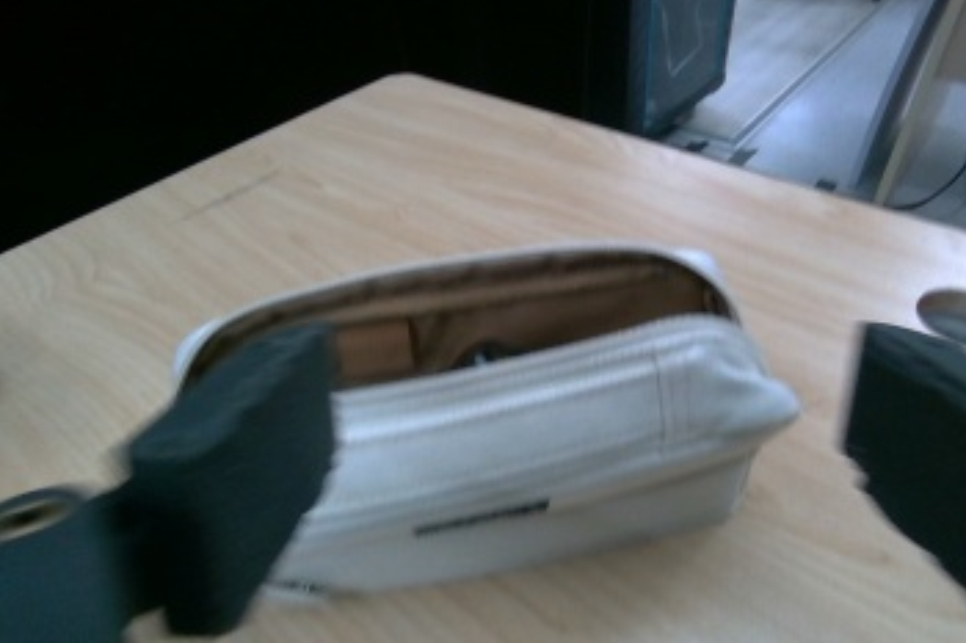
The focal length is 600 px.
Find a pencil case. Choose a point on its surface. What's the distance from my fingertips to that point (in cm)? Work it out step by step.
Where the fingertips would meet: at (587, 346), depth ≈ 11.2 cm
Pencil case: at (558, 401), depth ≈ 16.0 cm
Forward = object depth - fingertip depth = 16.0 - 11.2 = 4.8 cm
Right of the fingertips ≈ -0.4 cm
Down from the fingertips ≈ 1.7 cm
Straight-line distance = sqrt(forward^2 + right^2 + down^2) = sqrt(4.8^2 + (-0.4)^2 + 1.7^2) = 5.1 cm
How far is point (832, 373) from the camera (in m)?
0.301
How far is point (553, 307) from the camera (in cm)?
21.5
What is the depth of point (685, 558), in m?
0.236
